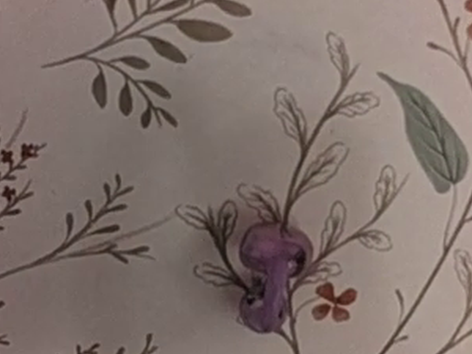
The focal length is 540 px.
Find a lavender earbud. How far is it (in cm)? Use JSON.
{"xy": [276, 254], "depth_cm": 13.1}
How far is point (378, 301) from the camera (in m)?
0.14
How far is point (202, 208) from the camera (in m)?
0.14
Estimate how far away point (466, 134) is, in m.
0.13
